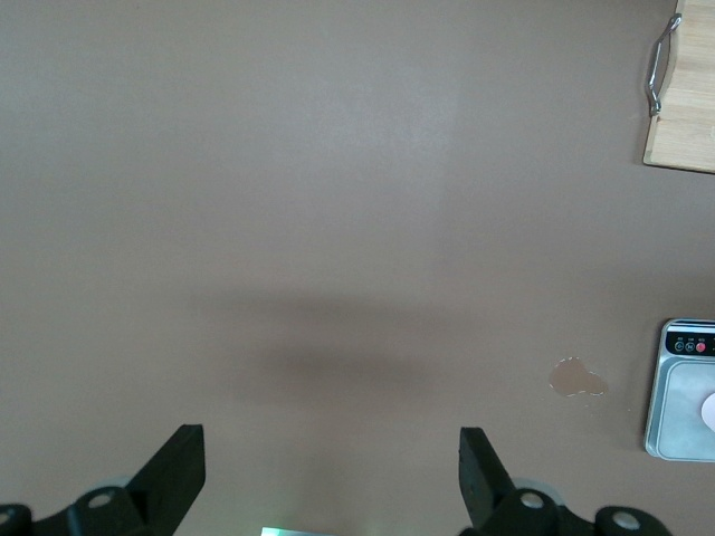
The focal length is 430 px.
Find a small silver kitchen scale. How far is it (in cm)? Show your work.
Position in the image: (682, 415)
Edge pixels: (679, 319), (679, 460)
Apparent size = 460 - 319 = 141 px
Real size ≈ 19.6 cm
Depth = focal length × real size / apparent size = 430 × 19.6 / 141 = 59.8 cm
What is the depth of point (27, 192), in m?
0.570
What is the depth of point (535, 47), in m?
0.534
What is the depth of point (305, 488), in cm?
64.3
